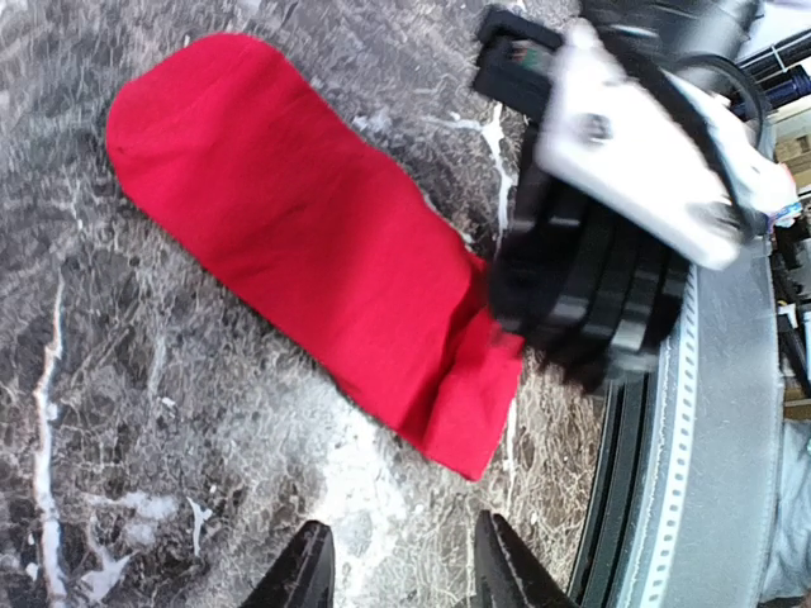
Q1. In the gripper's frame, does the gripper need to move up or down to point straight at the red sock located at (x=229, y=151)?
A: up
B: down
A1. A

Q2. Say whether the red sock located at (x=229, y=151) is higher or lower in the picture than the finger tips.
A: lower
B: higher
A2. B

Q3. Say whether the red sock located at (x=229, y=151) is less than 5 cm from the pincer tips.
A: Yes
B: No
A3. B

